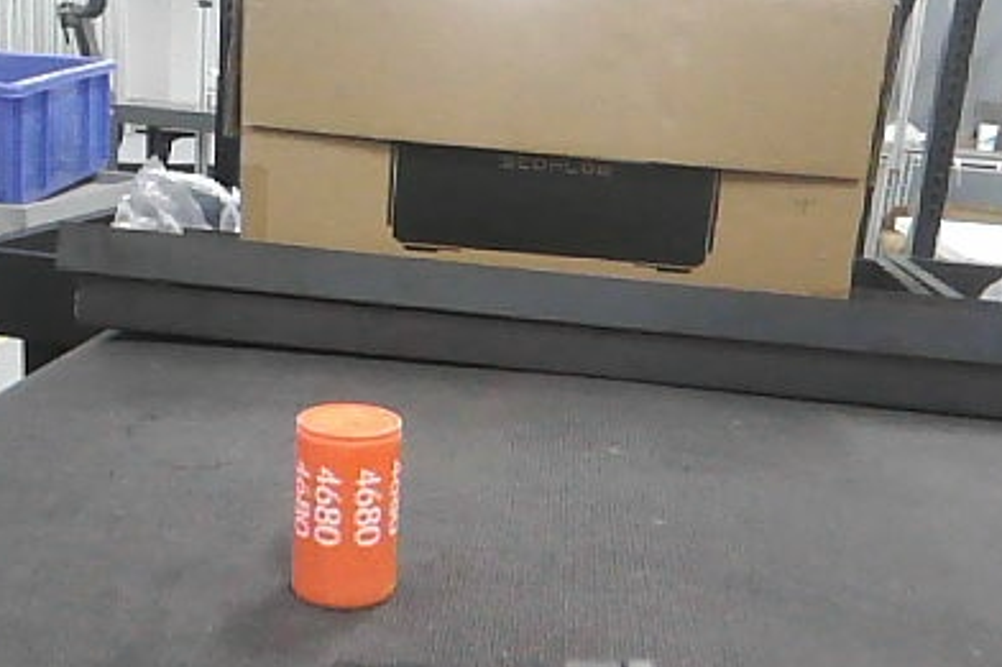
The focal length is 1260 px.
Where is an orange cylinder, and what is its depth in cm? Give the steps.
Pixel: (348, 502)
Endpoints: (344, 609), (350, 402)
Size in the image = √((350 − 344)² + (609 − 402)²) = 207 px
True size ≈ 8.8 cm
Depth = focal length × true size ÷ size in the image = 1260 × 8.8 ÷ 207 = 53.6 cm
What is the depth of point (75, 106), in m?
1.611
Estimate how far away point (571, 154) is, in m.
0.894
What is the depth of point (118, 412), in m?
0.771
